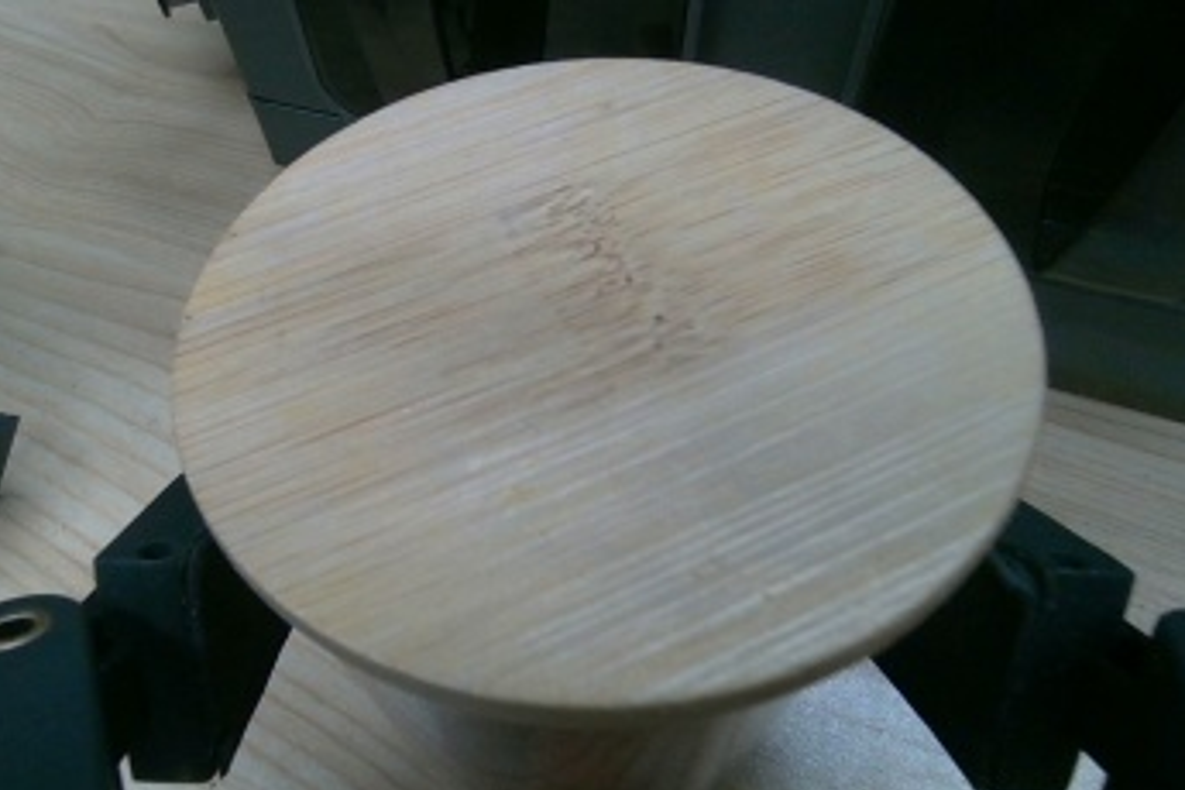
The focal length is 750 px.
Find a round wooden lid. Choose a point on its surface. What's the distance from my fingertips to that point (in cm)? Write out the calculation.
Where the fingertips would meet: at (555, 455), depth ≈ 11.2 cm
Round wooden lid: at (613, 358), depth ≈ 5.1 cm
Forward = object depth - fingertip depth = 5.1 - 11.2 = -6.1 cm
Right of the fingertips ≈ -0.1 cm
Down from the fingertips ≈ -1.0 cm
Straight-line distance = √(forward² + right² + down²) = √((-6.1)² + (-0.1)² + (-1.0)²) = 6.2 cm
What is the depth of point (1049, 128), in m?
0.108
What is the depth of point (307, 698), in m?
0.129
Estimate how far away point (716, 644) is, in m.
0.039
